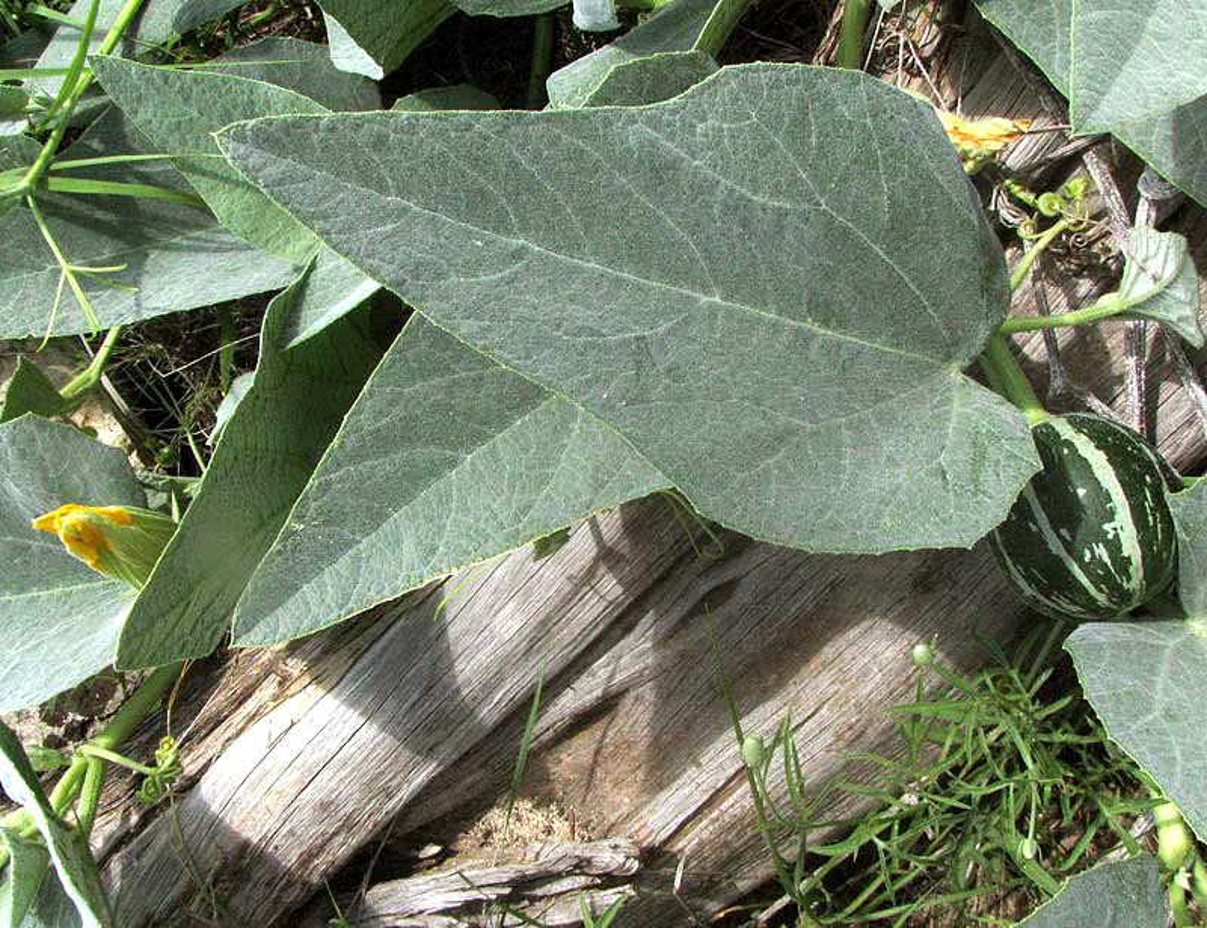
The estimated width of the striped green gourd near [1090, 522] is 5.9 cm.
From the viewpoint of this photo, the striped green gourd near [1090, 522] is 64.0 cm away.
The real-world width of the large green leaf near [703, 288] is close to 13.0 cm.
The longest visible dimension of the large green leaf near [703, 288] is 26.9 cm.
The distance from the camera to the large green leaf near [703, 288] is 57.0 cm.
